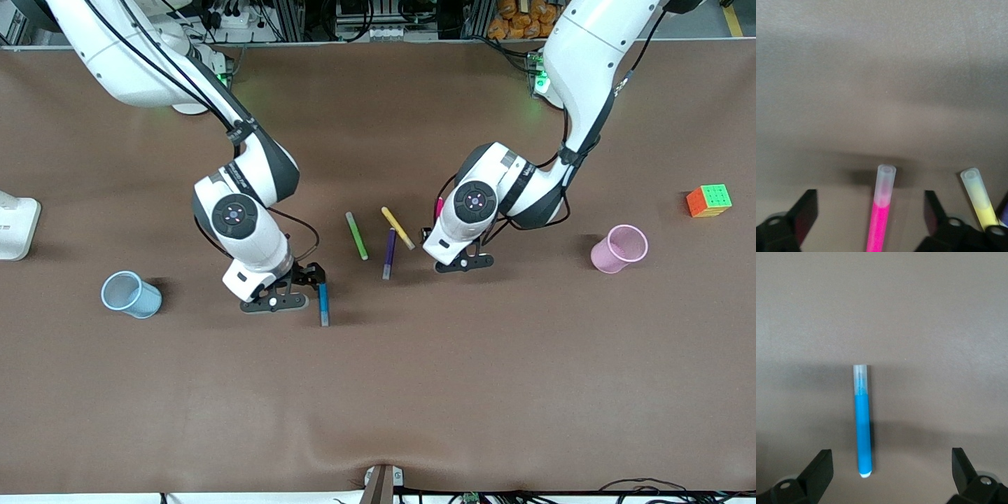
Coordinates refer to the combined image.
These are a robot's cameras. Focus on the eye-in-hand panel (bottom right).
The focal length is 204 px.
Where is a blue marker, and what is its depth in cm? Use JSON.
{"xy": [863, 428], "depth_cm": 22.9}
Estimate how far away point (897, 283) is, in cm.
22.7
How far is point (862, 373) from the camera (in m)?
0.23
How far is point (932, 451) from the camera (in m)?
0.24
